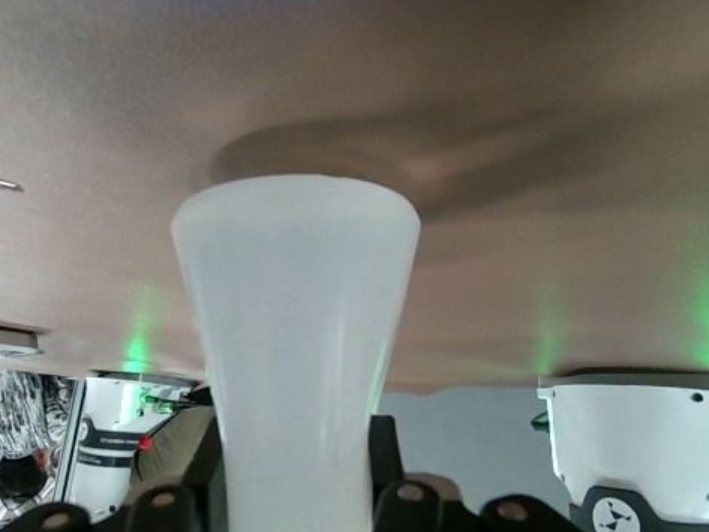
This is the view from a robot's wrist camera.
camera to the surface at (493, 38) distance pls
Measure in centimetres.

approximately 9.3 cm

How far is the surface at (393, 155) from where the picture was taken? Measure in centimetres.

approximately 13.7 cm

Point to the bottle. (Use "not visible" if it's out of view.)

(297, 349)

